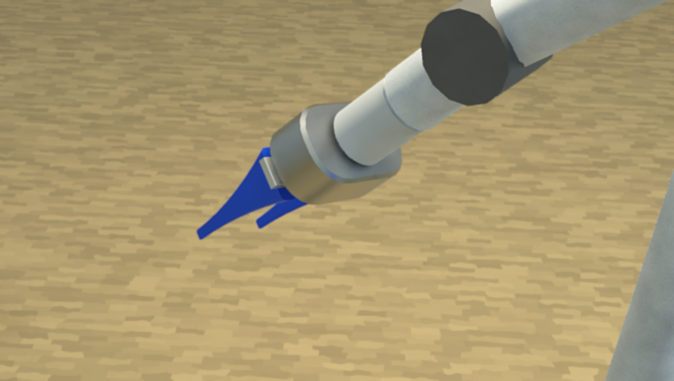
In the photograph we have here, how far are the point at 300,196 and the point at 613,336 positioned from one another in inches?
18.45

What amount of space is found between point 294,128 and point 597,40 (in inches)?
43.22

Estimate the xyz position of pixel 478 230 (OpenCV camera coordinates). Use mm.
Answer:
(155, 44, 1221)

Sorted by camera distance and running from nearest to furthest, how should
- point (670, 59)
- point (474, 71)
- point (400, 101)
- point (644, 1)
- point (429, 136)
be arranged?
point (644, 1) → point (474, 71) → point (400, 101) → point (429, 136) → point (670, 59)

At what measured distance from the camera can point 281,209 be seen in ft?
2.726

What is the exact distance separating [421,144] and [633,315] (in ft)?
2.560

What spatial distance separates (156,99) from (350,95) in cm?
25.8

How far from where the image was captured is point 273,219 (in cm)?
83.8

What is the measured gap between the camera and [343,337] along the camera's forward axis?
1048mm

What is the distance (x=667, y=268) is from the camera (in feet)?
1.936

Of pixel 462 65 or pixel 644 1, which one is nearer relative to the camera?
pixel 644 1

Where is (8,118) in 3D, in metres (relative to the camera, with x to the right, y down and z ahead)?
(-0.415, -0.091, 1.402)

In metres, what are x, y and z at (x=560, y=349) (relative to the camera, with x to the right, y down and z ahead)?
(0.211, 0.150, 1.046)

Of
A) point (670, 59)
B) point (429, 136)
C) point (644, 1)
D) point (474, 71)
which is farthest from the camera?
point (670, 59)

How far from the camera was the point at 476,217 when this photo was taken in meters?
1.246

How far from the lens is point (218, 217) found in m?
0.785

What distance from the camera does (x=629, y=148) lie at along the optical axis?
1.403m

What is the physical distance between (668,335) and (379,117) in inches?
8.55

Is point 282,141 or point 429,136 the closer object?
point 282,141

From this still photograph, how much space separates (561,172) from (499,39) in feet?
2.463

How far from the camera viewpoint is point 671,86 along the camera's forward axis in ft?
5.156

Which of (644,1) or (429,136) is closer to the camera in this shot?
(644,1)

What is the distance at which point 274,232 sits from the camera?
120.1 centimetres
